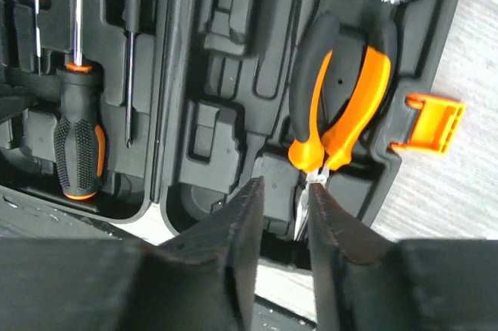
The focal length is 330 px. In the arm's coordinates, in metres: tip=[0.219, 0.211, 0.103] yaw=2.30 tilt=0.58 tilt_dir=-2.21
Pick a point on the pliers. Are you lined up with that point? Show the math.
Pliers: pixel (310, 146)
Where the gripper would land: (297, 153)
Offset right in the picture ≈ 0.007 m
Offset up in the picture ≈ 0.005 m
Picture right, in the arm's axes = (cos(yaw), sin(yaw)) = (cos(2.30), sin(2.30)) = (-0.666, 0.746)
Picture up, in the arm's axes = (-sin(yaw), cos(yaw)) = (-0.746, -0.666)
Move = offset right * picture right + offset up * picture up = 0.007 * (-0.666, 0.746) + 0.005 * (-0.746, -0.666) = (-0.008, 0.002) m
Goal = tip + move = (0.219, 0.211) + (-0.008, 0.002) = (0.211, 0.213) m
Distance to move = sqrt((-0.008)^2 + 0.002^2) = 0.008 m
Lined up (within 0.02 m)? 0.008 < 0.02, so yes
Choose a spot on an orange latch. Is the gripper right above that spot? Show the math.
Orange latch: pixel (440, 110)
Where the gripper would land: (297, 153)
Offset right in the picture ≈ 0.091 m
Offset up in the picture ≈ 0.021 m
Picture right, in the arm's axes = (cos(yaw), sin(yaw)) = (cos(2.30), sin(2.30)) = (-0.666, 0.746)
Picture up, in the arm's axes = (-sin(yaw), cos(yaw)) = (-0.746, -0.666)
Move = offset right * picture right + offset up * picture up = 0.091 * (-0.666, 0.746) + 0.021 * (-0.746, -0.666) = (-0.076, 0.054) m
Goal = tip + move = (0.219, 0.211) + (-0.076, 0.054) = (0.143, 0.265) m
Distance to move = sqrt((-0.076)^2 + 0.054^2) = 0.093 m
Lined up (within 0.02 m)? 0.093 >= 0.02, so no
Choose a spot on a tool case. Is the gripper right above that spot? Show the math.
Tool case: pixel (228, 15)
Where the gripper would land: (297, 153)
Offset right in the picture ≈ -0.045 m
Offset up in the picture ≈ 0.078 m
Picture right, in the arm's axes = (cos(yaw), sin(yaw)) = (cos(2.30), sin(2.30)) = (-0.666, 0.746)
Picture up, in the arm's axes = (-sin(yaw), cos(yaw)) = (-0.746, -0.666)
Move = offset right * picture right + offset up * picture up = -0.045 * (-0.666, 0.746) + 0.078 * (-0.746, -0.666) = (-0.028, -0.086) m
Goal = tip + move = (0.219, 0.211) + (-0.028, -0.086) = (0.191, 0.125) m
Distance to move = sqrt((-0.028)^2 + (-0.086)^2) = 0.090 m
Lined up (within 0.02 m)? 0.090 >= 0.02, so no
